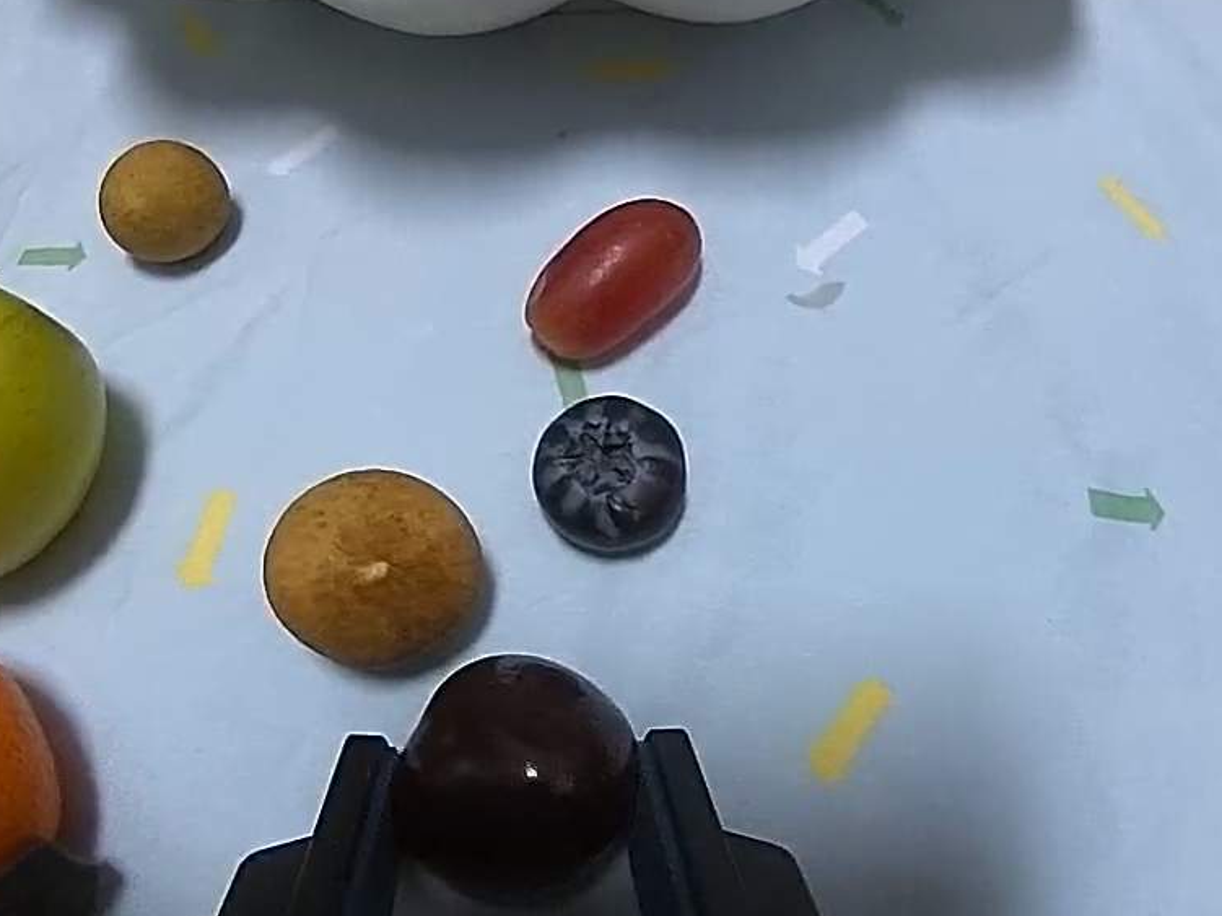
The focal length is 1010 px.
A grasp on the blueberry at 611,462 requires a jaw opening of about 2.1 cm.
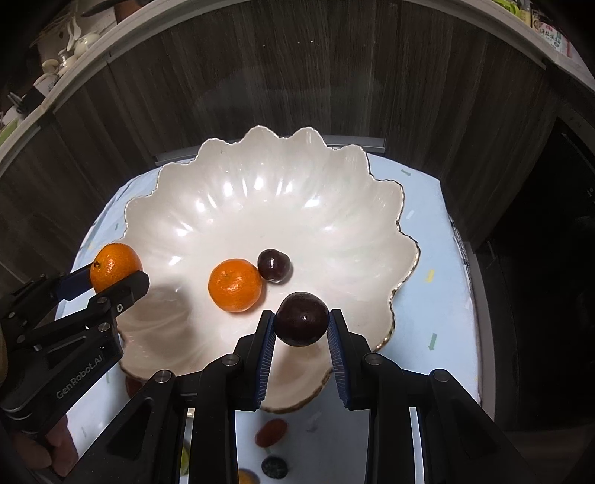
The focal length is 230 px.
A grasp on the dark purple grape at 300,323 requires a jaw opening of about 2.6 cm.
